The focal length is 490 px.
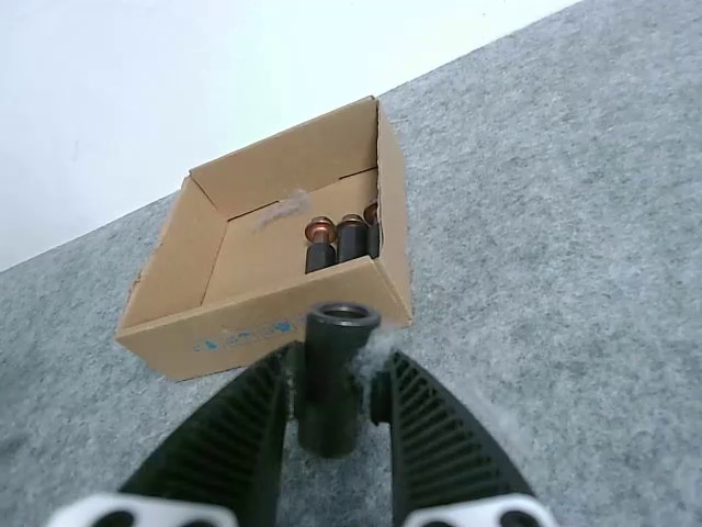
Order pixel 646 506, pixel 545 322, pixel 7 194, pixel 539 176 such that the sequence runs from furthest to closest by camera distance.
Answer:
pixel 7 194, pixel 539 176, pixel 545 322, pixel 646 506

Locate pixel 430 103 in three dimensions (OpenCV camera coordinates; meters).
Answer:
(0.050, -0.121, 0.373)

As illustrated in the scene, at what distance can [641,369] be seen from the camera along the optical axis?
0.586ft

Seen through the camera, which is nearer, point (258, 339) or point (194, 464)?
point (194, 464)

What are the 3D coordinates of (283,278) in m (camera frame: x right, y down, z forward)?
(-0.050, 0.009, 0.308)

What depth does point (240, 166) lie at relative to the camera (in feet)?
1.157

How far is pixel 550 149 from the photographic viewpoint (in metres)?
0.277

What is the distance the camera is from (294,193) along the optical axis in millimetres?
365

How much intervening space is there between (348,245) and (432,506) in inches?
7.87

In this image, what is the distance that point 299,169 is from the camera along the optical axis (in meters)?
0.355

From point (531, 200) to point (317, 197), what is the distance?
0.157 metres

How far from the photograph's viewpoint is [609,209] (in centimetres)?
23.2

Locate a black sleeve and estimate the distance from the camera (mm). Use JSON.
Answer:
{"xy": [331, 387], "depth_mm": 124}

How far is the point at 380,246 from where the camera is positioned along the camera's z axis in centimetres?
22.1

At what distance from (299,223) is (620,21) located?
0.257m

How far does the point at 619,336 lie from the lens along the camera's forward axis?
0.624 feet

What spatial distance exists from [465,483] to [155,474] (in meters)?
0.052
